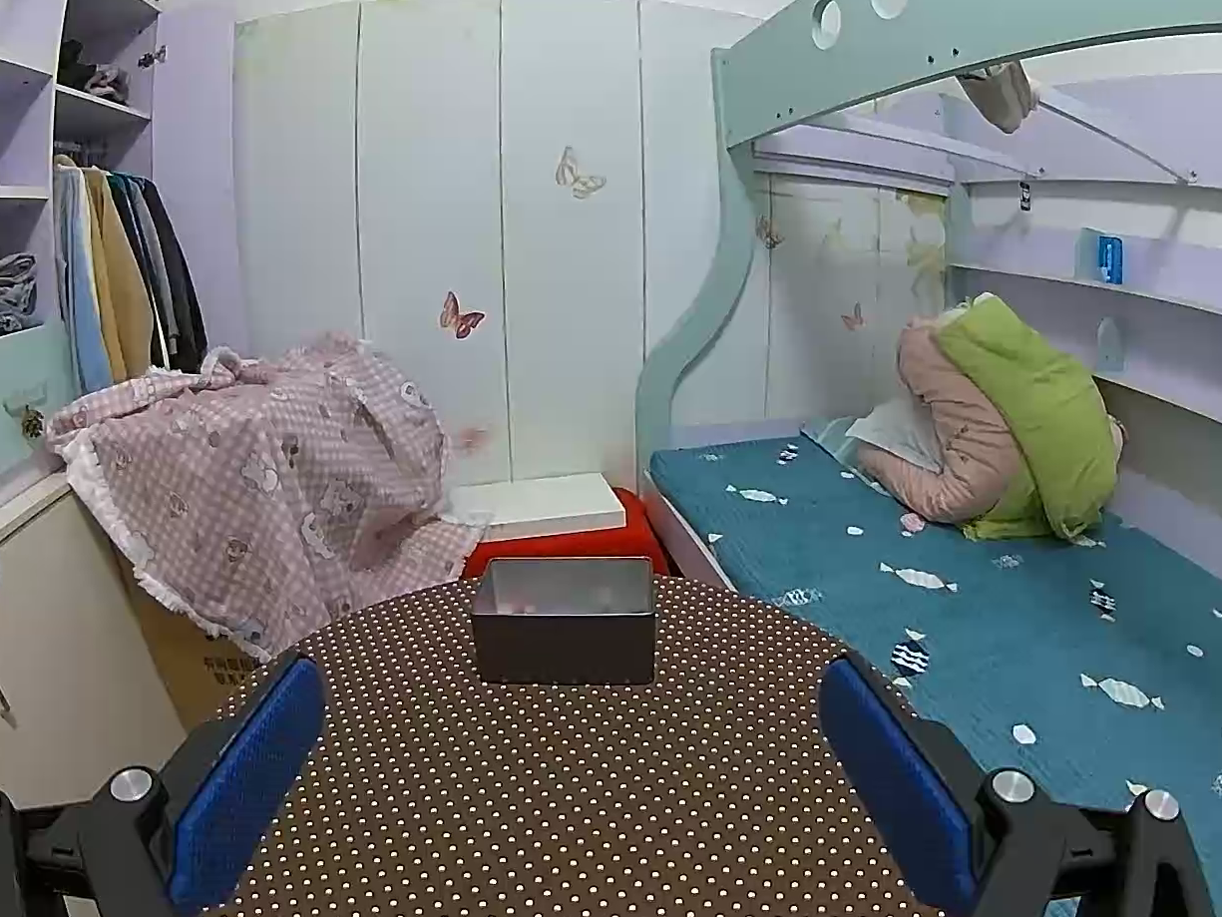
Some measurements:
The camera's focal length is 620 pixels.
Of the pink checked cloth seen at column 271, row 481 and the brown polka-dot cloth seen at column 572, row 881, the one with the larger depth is the pink checked cloth.
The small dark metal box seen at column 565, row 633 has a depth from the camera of 45.9 cm.
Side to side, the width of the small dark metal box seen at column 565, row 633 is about 14.1 cm.
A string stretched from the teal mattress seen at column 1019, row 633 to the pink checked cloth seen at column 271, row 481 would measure 133.3 cm.
